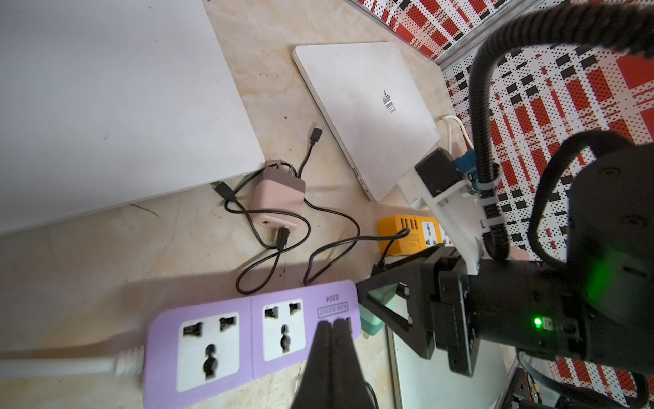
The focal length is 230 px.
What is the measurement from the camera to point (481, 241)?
0.181 m

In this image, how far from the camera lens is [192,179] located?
17.0 centimetres

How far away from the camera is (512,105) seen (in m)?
0.614

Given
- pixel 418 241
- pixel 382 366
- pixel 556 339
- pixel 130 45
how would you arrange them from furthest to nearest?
1. pixel 418 241
2. pixel 382 366
3. pixel 130 45
4. pixel 556 339

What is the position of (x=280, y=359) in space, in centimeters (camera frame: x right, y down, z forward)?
(-3.4, 10.3, 16.1)

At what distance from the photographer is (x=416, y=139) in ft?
1.389

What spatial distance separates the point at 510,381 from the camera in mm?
427

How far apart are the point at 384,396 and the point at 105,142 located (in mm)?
324

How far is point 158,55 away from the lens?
0.175 meters

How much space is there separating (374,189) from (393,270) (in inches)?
5.11

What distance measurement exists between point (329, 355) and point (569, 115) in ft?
2.508

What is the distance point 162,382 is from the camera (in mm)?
121

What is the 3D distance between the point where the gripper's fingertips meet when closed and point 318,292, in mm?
101

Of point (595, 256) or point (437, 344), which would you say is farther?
point (437, 344)

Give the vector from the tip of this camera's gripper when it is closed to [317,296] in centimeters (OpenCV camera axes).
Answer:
(-1.0, 2.3, 9.7)

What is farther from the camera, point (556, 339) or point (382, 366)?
point (382, 366)

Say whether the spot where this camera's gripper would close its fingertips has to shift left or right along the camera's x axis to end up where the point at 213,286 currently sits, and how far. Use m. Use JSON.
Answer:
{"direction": "left", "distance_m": 0.088}

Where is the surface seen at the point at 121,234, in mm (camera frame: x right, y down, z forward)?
(-134, 20, 148)

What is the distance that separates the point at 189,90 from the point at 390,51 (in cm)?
40.0

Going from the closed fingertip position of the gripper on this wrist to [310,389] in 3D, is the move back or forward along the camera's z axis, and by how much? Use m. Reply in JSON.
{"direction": "back", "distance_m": 0.033}

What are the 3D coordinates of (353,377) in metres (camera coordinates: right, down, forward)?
(0.007, 0.047, 0.066)

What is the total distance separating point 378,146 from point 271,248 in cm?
21.5

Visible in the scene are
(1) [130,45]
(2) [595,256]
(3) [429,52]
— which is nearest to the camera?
(2) [595,256]

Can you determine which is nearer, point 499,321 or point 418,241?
point 499,321

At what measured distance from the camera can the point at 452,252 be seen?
0.656 ft

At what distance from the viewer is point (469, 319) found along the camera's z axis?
0.518 ft

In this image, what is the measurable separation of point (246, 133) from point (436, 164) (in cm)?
16.4
